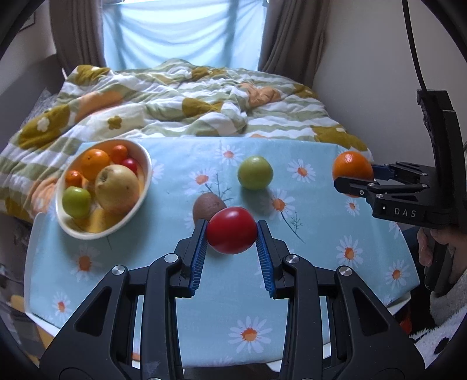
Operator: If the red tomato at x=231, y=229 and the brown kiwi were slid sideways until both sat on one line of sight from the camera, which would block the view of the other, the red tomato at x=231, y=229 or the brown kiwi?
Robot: the red tomato
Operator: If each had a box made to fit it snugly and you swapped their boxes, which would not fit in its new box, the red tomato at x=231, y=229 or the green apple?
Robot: the green apple
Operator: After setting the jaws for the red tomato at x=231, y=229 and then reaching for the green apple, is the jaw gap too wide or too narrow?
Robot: too narrow
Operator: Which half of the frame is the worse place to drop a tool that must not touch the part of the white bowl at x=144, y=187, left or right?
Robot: left
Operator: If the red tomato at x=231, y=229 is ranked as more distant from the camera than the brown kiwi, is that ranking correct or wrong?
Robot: wrong
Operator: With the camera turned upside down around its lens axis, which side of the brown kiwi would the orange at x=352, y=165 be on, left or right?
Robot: left
